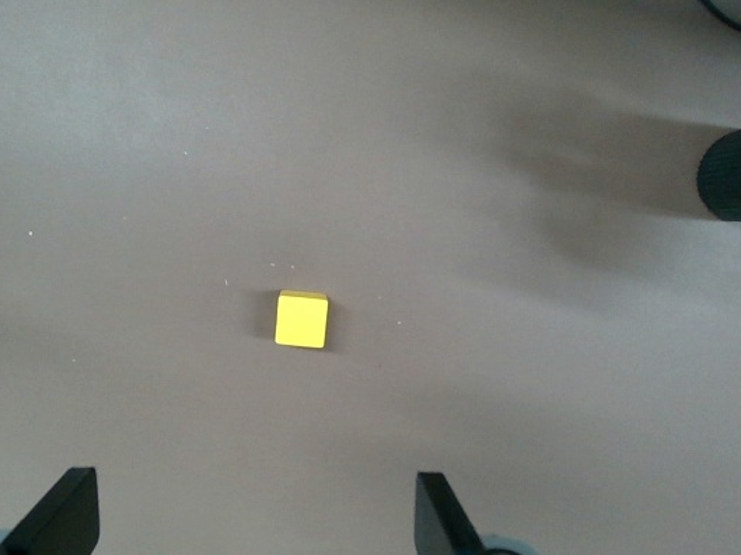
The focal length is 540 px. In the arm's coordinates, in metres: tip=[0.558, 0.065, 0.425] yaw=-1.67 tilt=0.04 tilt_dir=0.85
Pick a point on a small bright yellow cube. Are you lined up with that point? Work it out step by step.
Small bright yellow cube: pixel (301, 320)
Going straight down, the gripper lands at: (294, 312)
Gap right in the image ≈ 0.007 m
Gap up in the image ≈ -0.008 m
Image right, in the arm's axes = (cos(yaw), sin(yaw)) = (cos(-1.67), sin(-1.67)) = (-0.099, -0.995)
Image up, in the arm's axes = (-sin(yaw), cos(yaw)) = (0.995, -0.099)
Move = gap right × image right + gap up × image up = 0.007 × (-0.099, -0.995) + (-0.008) × (0.995, -0.099) = (-0.009, -0.006) m
New position = tip + move = (0.558, 0.065) + (-0.009, -0.006) = (0.549, 0.059) m
Distance to move = √((-0.009)² + (-0.006)²) = 0.011 m
Lined up (within 0.02 m)? 0.011 < 0.02, so yes
